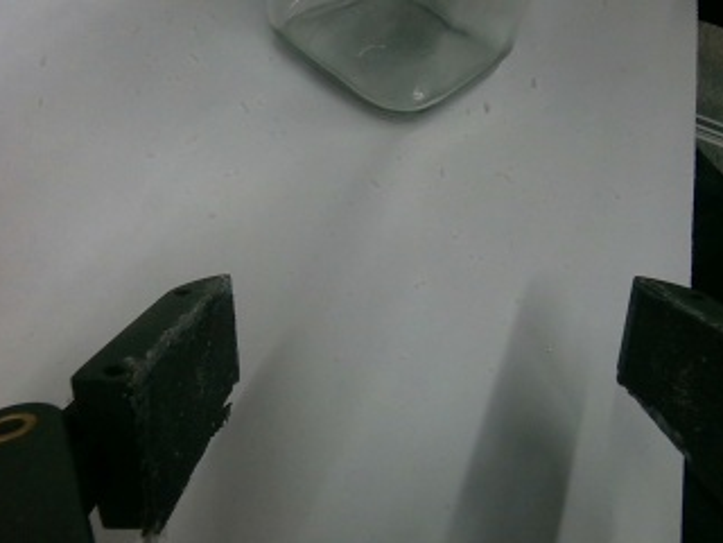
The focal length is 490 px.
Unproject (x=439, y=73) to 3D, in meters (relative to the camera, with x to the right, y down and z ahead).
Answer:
(0.028, -0.071, 0.174)

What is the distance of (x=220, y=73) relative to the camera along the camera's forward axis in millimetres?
166

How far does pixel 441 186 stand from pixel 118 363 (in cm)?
10.6

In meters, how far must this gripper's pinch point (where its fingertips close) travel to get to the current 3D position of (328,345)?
0.026

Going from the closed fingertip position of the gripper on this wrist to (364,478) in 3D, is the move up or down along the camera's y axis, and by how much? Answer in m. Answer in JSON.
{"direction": "down", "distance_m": 0.036}

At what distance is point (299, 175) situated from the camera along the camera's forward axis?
0.146 metres

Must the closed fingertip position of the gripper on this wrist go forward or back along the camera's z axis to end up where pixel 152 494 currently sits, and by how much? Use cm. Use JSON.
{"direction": "back", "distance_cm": 4.7}

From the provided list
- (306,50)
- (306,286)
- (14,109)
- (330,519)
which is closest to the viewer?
(330,519)

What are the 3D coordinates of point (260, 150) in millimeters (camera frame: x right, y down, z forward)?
(-30, -36, 149)

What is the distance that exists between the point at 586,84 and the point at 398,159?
0.084 metres

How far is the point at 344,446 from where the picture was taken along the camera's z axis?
10.7 centimetres

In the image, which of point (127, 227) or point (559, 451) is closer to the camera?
point (559, 451)

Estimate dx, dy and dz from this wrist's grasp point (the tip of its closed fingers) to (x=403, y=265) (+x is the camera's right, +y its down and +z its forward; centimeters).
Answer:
(-0.4, -0.9, 1.9)

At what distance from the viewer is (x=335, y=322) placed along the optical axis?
122 millimetres

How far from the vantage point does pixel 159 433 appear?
6.8cm

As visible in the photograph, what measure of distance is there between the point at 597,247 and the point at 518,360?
4.6 cm

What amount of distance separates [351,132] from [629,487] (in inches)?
4.83

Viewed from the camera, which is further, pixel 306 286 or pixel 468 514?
pixel 306 286

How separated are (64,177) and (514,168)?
0.132m

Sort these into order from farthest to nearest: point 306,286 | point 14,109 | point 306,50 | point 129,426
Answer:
1. point 306,50
2. point 14,109
3. point 306,286
4. point 129,426

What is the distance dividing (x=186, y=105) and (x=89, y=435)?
0.121 meters

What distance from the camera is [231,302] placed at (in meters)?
0.092

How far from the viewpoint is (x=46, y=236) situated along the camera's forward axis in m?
0.129

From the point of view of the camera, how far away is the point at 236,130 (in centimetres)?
15.3

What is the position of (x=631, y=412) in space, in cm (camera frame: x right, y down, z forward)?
(6.5, 3.4, 11.5)

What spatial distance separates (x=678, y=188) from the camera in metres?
0.154

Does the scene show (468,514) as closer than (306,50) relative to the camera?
Yes
